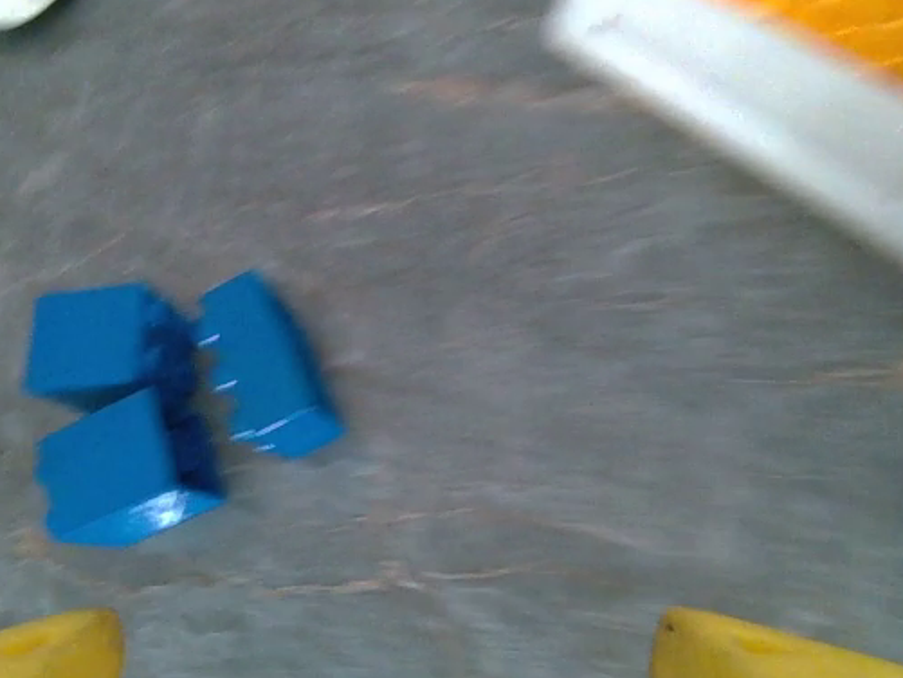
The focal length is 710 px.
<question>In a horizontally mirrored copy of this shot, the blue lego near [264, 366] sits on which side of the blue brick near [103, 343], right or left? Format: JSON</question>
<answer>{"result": "left"}</answer>
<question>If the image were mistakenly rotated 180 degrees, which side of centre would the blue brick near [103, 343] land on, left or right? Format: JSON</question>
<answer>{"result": "right"}</answer>
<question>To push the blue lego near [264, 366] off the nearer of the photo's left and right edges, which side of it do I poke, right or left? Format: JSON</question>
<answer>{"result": "right"}</answer>
